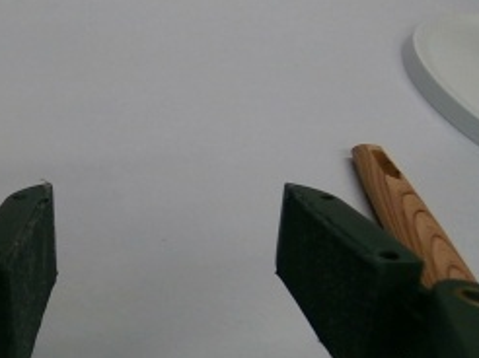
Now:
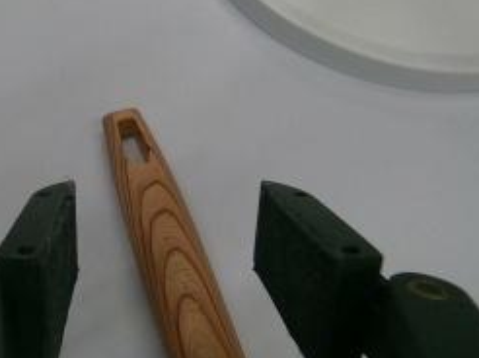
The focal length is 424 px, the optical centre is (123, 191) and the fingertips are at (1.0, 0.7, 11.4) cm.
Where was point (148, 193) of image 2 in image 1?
[407, 198]
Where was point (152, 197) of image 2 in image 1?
[410, 201]
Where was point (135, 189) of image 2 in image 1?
[395, 193]
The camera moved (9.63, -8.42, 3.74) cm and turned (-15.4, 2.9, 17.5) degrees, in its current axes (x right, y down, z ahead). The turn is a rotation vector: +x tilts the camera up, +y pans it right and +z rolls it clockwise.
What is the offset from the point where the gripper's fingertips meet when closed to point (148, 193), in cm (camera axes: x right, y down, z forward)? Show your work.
Same point in image 1: (407, 198)
Lens distortion: small
Corrected for the turn = (407, 198) rotated by (15.4, -2.9, -17.5) degrees = (364, -1)
Shift in x = 364 - 148 = 216 px
Pixels from centre = 364 - 123 = 241 px
Depth = (focal length × move right - pixels from centre × move ahead) / shift = (424 × 9.63 - 241 × 3.74) / 216 = (4083.12 - 901.34) / 216 = 3181.78 / 216 = 14.7 cm
Right of the camera = (x - centre x) × depth / focal length = (148 - 123) × 14.7 / 424 = 0.9 cm
Down from the camera = (y - centre y) × depth / focal length = (193 - 191) × 14.7 / 424 = 0.1 cm
Offset = (right, down, depth) - fingertips = (0.9, 0.1, 14.7) - (1.0, 0.7, 11.4) = (-0.1, -0.6, 3.3) cm
Would closing now pinch that exact spot? no
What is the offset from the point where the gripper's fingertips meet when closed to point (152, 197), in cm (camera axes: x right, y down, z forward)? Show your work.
Same point in image 1: (410, 201)
Lens distortion: small
Corrected for the turn = (410, 201) rotated by (15.4, -2.9, -17.5) degrees = (367, 1)
Shift in x = 367 - 152 = 215 px
Pixels from centre = 367 - 123 = 244 px
Depth = (focal length × move right - pixels from centre × move ahead) / shift = (424 × 9.63 - 244 × 3.74) / 215 = (4083.12 - 912.56) / 215 = 3170.56 / 215 = 14.7 cm
Right of the camera = (x - centre x) × depth / focal length = (152 - 123) × 14.7 / 424 = 1.0 cm
Down from the camera = (y - centre y) × depth / focal length = (197 - 191) × 14.7 / 424 = 0.2 cm
Offset = (right, down, depth) - fingertips = (1.0, 0.2, 14.7) - (1.0, 0.7, 11.4) = (0.0, -0.5, 3.3) cm
Would closing now pinch that exact spot? no
